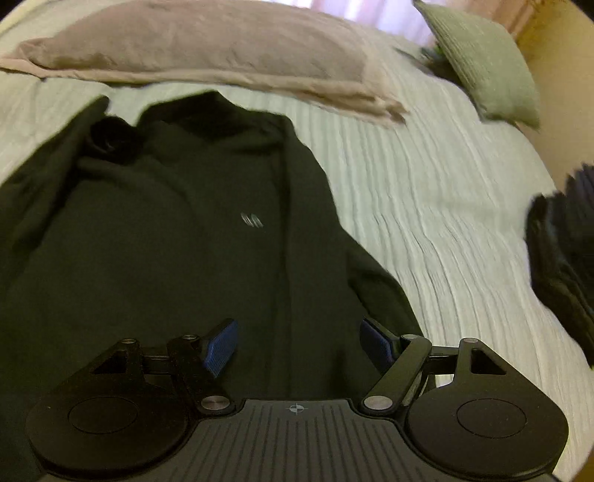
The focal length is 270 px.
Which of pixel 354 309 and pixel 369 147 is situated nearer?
pixel 354 309

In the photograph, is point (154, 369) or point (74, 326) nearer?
point (154, 369)

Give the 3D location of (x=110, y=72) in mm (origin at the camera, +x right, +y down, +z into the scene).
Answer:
(-301, -322, 312)

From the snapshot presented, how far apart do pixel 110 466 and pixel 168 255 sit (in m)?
0.189

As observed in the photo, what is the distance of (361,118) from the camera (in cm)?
39.1

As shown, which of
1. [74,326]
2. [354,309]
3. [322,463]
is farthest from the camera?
[354,309]

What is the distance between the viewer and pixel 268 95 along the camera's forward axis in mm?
375

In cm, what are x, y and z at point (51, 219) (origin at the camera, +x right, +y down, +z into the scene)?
(-22.1, -4.1, 18.7)

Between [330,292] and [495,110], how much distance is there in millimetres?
762

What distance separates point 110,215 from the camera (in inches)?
8.14

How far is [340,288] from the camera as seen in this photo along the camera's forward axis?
228 mm

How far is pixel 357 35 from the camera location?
38.9 cm

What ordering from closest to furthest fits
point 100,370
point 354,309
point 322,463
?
point 322,463
point 100,370
point 354,309

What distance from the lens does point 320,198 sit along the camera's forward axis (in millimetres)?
270

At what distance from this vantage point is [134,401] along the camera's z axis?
5.5cm

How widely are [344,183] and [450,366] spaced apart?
0.260 metres

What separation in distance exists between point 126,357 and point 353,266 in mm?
200

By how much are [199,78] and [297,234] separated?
326mm

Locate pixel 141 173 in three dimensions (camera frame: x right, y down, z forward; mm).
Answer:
(-145, -89, 236)

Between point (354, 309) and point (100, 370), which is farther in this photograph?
point (354, 309)

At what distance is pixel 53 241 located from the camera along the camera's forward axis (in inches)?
7.00

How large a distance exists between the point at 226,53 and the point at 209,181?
28.7 centimetres

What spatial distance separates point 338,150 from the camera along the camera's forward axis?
338 mm
